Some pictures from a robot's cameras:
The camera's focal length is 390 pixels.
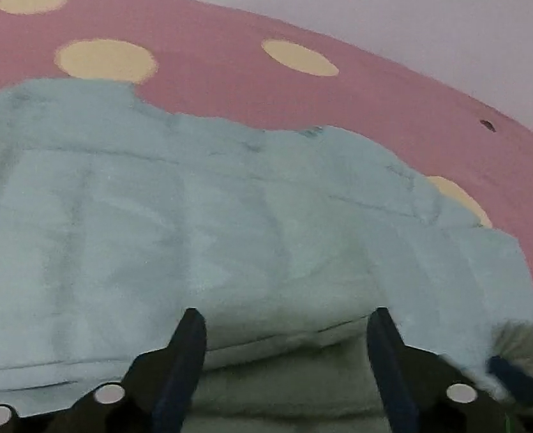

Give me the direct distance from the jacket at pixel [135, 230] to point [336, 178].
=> 7.2 in
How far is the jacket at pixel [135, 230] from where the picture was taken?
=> 8.8 in
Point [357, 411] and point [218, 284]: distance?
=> 4.1 in
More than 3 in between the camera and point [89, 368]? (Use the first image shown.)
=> Yep
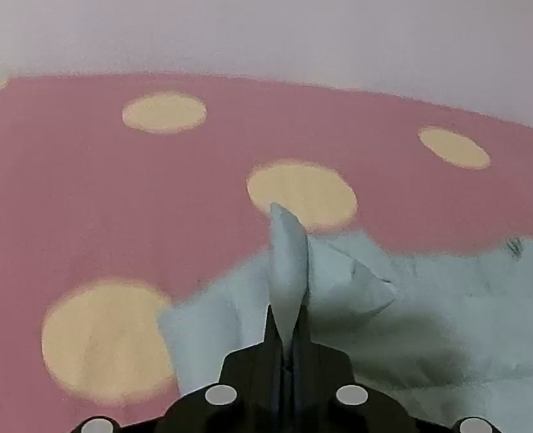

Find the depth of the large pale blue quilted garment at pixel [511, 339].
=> 9.3 in
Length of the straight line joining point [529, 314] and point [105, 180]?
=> 15.6 in
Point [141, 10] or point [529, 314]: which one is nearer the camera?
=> Point [529, 314]
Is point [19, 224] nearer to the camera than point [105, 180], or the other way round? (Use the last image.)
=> Point [19, 224]
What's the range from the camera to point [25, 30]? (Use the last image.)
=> 20.3 in
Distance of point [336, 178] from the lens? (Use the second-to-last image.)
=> 13.2 in
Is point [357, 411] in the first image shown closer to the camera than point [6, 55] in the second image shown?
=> Yep
